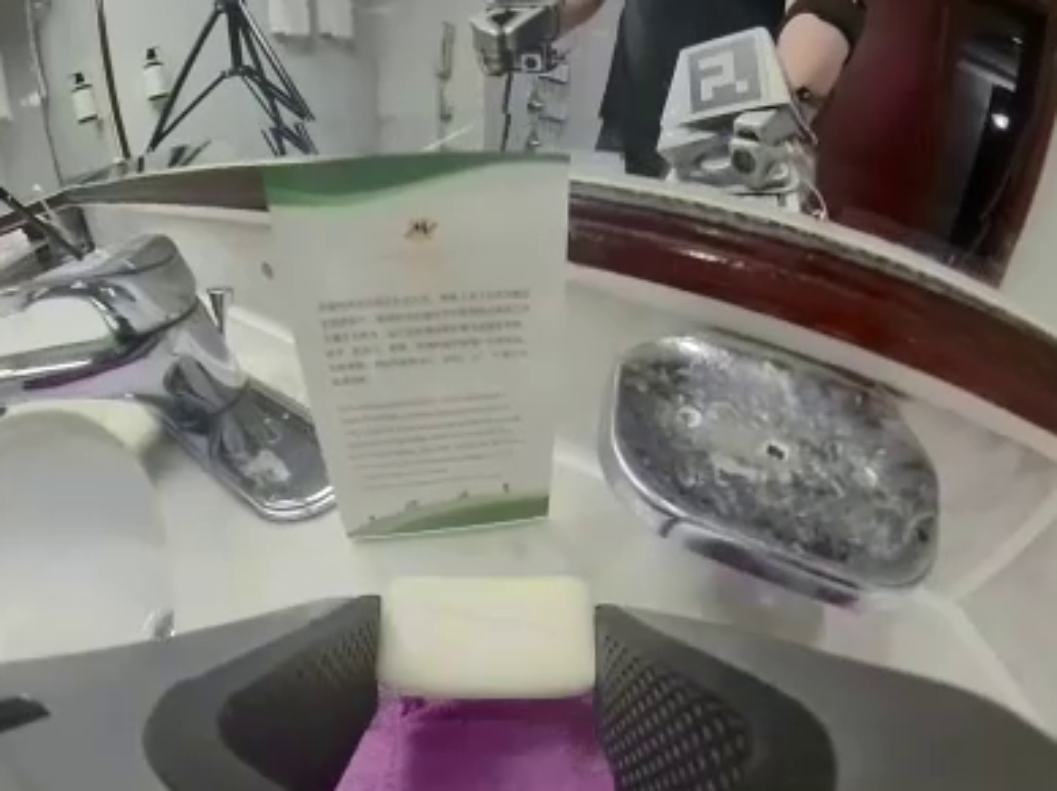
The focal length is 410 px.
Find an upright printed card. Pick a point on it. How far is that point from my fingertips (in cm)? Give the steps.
Where the fingertips would meet: pixel (463, 587), depth ≈ 10.7 cm
Upright printed card: pixel (417, 343), depth ≈ 13.5 cm
Forward = object depth - fingertip depth = 13.5 - 10.7 = 2.8 cm
Right of the fingertips ≈ -1.7 cm
Down from the fingertips ≈ -7.0 cm
Straight-line distance = √(forward² + right² + down²) = √(2.8² + (-1.7)² + (-7.0)²) = 7.7 cm
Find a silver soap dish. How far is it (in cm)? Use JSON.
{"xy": [775, 458], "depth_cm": 10.1}
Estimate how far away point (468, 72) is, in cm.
142.1
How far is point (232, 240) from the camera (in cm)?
29.0
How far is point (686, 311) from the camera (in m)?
0.139
